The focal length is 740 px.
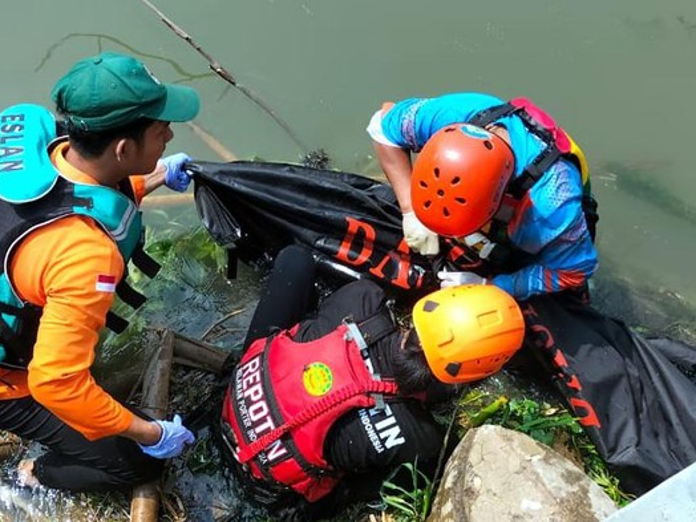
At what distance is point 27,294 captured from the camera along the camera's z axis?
6.89ft

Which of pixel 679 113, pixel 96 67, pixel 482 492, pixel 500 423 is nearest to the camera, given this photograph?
pixel 96 67

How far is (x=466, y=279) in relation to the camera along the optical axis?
3.23 meters

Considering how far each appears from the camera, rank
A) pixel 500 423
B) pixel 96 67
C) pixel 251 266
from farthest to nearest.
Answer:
pixel 251 266 > pixel 500 423 > pixel 96 67

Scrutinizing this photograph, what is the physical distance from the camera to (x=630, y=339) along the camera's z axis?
10.7 feet

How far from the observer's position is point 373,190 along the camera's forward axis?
11.7 ft

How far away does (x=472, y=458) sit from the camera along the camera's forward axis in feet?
8.43

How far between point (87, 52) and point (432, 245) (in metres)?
3.15

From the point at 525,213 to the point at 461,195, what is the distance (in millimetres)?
390

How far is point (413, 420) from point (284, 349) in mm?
500

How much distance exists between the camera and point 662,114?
491 cm

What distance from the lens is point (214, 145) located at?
183 inches

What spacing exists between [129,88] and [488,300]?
4.19ft

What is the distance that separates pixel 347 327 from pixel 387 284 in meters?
1.05

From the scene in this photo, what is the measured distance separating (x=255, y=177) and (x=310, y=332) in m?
1.16

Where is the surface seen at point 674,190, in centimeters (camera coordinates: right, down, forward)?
(205, -44, 471)

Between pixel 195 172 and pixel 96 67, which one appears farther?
pixel 195 172

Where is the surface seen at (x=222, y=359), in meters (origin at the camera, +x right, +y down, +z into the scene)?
(-0.55, 0.43, 3.24)

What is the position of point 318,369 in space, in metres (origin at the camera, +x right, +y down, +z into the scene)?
(-0.10, 0.36, 2.41)

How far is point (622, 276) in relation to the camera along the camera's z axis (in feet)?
14.3

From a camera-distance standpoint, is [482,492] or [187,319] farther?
[187,319]

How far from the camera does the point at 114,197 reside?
213cm

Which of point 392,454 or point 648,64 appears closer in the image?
point 392,454
